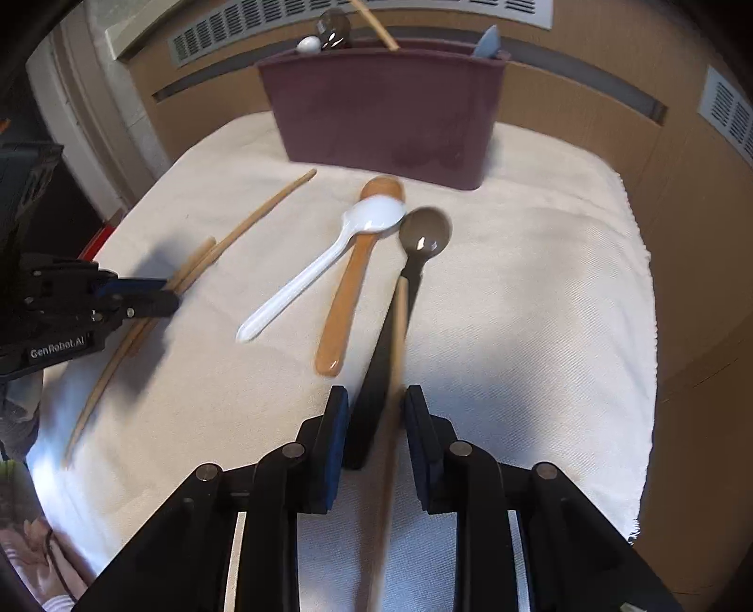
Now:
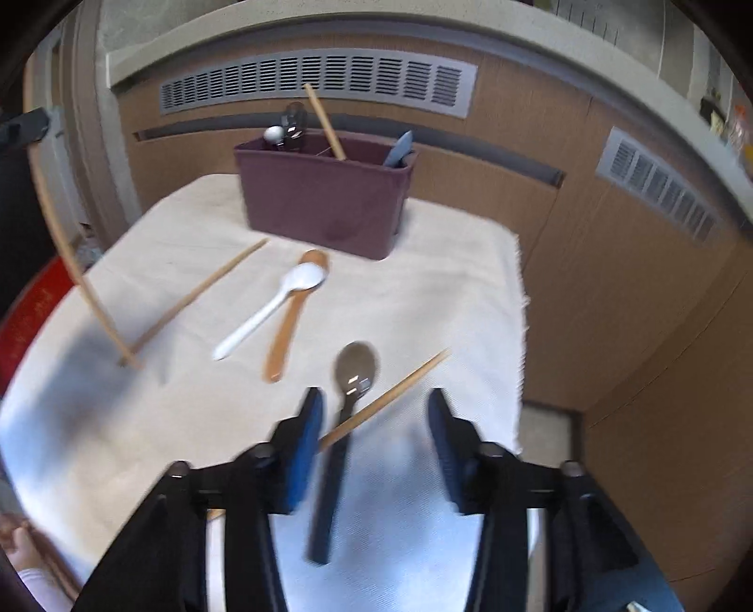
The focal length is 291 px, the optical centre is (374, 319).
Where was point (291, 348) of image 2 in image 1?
[354, 322]
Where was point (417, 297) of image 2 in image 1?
[530, 243]
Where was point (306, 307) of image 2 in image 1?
[372, 260]
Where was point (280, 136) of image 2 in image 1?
[317, 47]
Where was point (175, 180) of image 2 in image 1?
[204, 131]
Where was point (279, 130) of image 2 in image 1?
[314, 40]
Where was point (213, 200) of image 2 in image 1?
[244, 140]
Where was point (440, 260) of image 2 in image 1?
[548, 195]
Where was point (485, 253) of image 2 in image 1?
[597, 190]
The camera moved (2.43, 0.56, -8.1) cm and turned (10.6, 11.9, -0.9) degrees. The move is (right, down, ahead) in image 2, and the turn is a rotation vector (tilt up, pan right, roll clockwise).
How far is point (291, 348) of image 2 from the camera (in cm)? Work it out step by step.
Match in image 1: (354, 322)
Lens distortion: small
With the camera's turn undone = (354, 322) rotated by (-10.6, -11.9, 0.9) degrees = (290, 377)
Shift in y = 377 − 348 = 29 px
Pixels from centre = 377 − 319 = 58 px
Depth = (focal length × move down − pixels from centre × move ahead) ÷ shift = (291 × 0.56 − 58 × (-8.1)) ÷ 29 = (162.96 − (-469.8)) ÷ 29 = 632.76 ÷ 29 = 21.8 cm
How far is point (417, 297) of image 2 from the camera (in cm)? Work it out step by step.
Match in image 1: (530, 243)
Lens distortion: too large to triangulate
Estimated depth ≈ 26.5 cm
